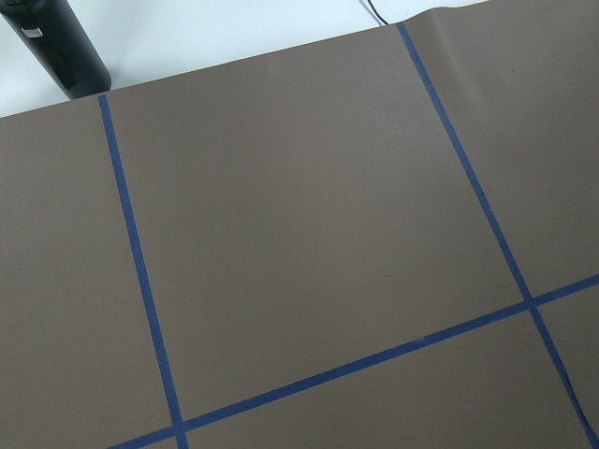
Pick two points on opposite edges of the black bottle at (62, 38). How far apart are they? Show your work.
True span ≈ 6.8 cm
Opposite edges: (37, 59), (80, 24)
Span in the image = √((80 − 37)² + (59 − 24)²) = 55 px
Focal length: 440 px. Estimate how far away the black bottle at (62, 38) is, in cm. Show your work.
Distance = focal length × true span ÷ span in the image = 440 × 6.8 ÷ 55 = 54.4 cm
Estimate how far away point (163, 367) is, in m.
0.447
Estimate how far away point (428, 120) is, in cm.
55.0
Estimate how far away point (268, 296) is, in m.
0.474
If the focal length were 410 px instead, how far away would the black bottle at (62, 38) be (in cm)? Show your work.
Distance = focal length × true span ÷ span in the image = 410 × 6.8 ÷ 55 = 50.7 cm
